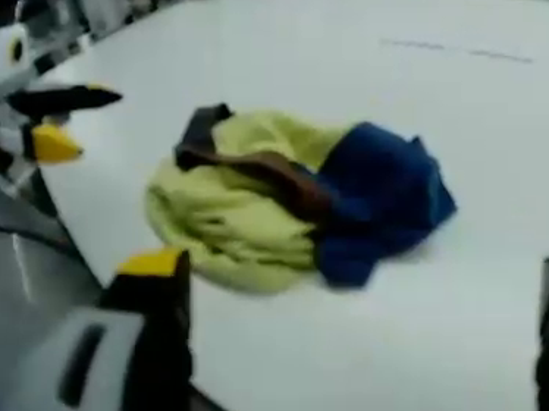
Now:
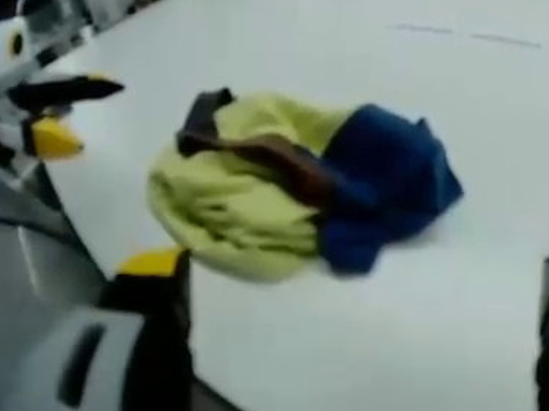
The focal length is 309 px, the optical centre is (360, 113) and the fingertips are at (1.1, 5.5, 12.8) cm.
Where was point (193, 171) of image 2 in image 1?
[191, 185]
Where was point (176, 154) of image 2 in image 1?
[175, 168]
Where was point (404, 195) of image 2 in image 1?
[398, 211]
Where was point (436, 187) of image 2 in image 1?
[430, 204]
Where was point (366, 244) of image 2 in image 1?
[361, 259]
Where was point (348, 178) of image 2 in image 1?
[344, 194]
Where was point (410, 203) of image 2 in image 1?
[404, 219]
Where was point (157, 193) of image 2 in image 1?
[155, 205]
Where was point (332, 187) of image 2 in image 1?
[328, 203]
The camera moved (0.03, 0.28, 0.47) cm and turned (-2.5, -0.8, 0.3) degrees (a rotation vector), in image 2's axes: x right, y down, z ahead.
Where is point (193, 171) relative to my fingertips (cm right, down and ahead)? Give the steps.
Same point in image 1: (191, 185)
Lens distortion: too large to triangulate
Estimated depth ≈ 21.7 cm
Right of the camera ≈ -13.3 cm
Down from the camera ≈ 4.6 cm
Offset = (right, down, depth) - fingertips = (-13.3, 4.6, 21.7) - (1.1, 5.5, 12.8) = (-14.4, -0.9, 8.9) cm
If I closed now, would that point be between the fingertips? no
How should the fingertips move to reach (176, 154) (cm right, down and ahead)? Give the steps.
Same point in image 1: (175, 168)
Lens distortion: too large to triangulate
Estimated depth ≈ 24.0 cm
Right of the camera ≈ -16.5 cm
Down from the camera ≈ 3.7 cm
Offset = (right, down, depth) - fingertips = (-16.5, 3.7, 24.0) - (1.1, 5.5, 12.8) = (-17.6, -1.8, 11.2) cm
If I closed now, would that point be between the fingertips? no
